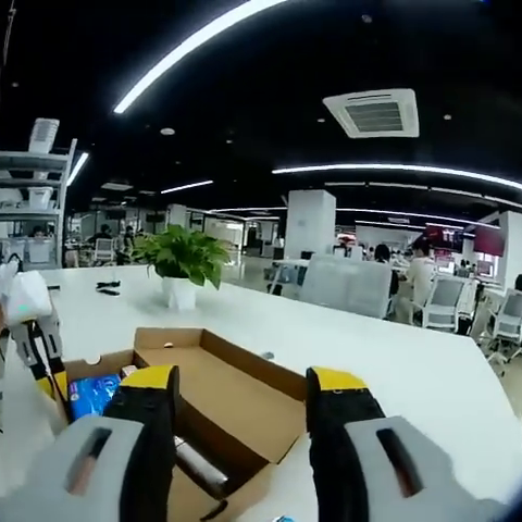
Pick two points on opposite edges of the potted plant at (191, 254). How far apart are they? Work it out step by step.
Actual size: about 24.7 cm
Edge pixels: (161, 276), (214, 238)
Apparent size = sqrt((214 - 161)^2 + (276 - 238)^2) = 65 px
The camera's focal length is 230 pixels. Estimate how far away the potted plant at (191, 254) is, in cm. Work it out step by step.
Depth = focal length * actual size / apparent size = 230 * 24.7 / 65 = 87.4 cm
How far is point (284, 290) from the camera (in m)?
4.535
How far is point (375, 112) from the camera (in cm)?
161.7
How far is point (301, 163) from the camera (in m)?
3.771
